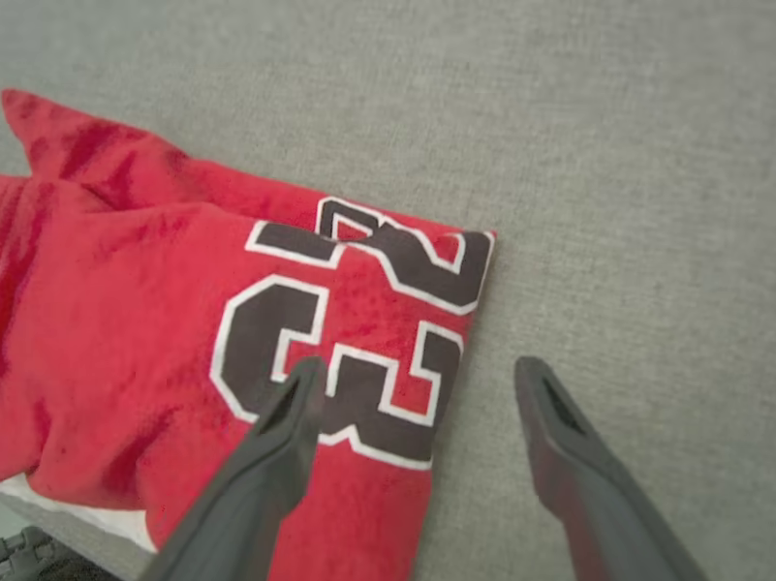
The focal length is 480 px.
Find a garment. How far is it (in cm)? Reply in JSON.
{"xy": [163, 272], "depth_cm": 16.0}
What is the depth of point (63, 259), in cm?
17.5
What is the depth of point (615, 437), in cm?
15.3
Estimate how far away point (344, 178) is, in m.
0.196
